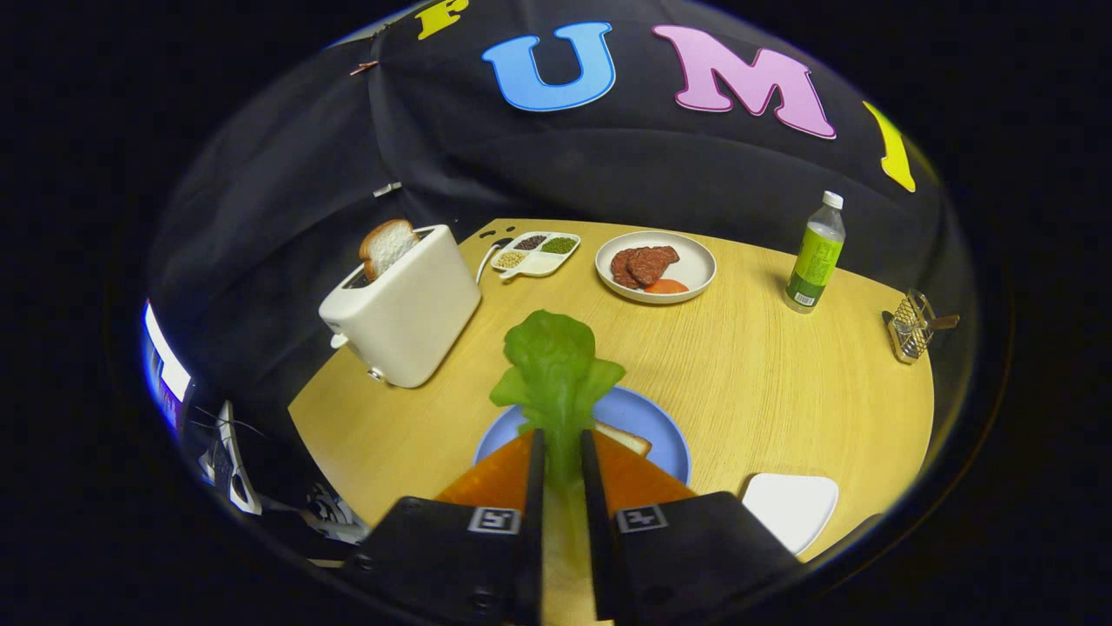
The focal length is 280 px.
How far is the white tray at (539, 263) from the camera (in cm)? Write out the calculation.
True span ≈ 17.5 cm
Opposite edges: (491, 259), (577, 248)
Apparent span = √((577 − 491)² + (259 − 248)²) = 87 px
Distance = focal length × true span ÷ apparent span = 280 × 17.5 ÷ 87 = 56.3 cm
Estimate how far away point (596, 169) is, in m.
0.570
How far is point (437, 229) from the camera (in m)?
0.357
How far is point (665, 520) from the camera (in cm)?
5.8
